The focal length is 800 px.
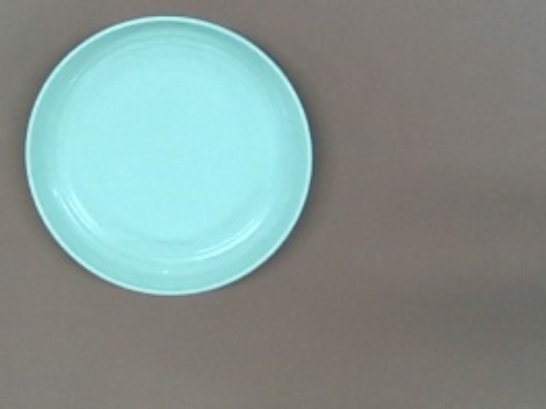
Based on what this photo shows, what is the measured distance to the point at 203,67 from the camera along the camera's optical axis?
21.78 inches

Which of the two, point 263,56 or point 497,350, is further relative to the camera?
point 497,350

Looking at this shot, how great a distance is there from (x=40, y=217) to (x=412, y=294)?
28.2cm

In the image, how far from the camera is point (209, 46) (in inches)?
21.49

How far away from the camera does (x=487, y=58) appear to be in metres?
0.564

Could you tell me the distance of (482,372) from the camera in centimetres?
62.7

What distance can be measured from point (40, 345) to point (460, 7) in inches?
15.68

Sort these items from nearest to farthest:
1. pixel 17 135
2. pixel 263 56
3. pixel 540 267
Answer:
pixel 263 56, pixel 17 135, pixel 540 267

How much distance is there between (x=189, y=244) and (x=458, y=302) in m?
0.206

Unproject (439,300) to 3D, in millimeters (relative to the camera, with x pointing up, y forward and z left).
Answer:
(-71, 611, -124)

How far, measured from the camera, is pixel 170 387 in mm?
625

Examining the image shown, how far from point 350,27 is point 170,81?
13.1 centimetres

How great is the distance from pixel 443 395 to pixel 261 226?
0.198 meters

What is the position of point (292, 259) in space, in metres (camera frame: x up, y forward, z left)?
(-0.040, 0.599, -0.014)

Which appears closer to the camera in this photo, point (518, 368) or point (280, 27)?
point (280, 27)

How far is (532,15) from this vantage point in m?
0.556

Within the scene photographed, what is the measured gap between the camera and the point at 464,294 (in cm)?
61.0

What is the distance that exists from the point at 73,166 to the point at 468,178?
0.936 feet

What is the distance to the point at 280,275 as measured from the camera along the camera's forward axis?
1.975ft

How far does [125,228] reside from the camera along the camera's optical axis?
0.585 metres

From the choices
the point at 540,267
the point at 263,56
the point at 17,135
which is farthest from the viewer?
the point at 540,267

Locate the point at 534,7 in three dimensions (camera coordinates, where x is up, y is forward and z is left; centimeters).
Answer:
(13.8, 55.5, -18.2)

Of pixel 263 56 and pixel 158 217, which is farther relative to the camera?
pixel 158 217
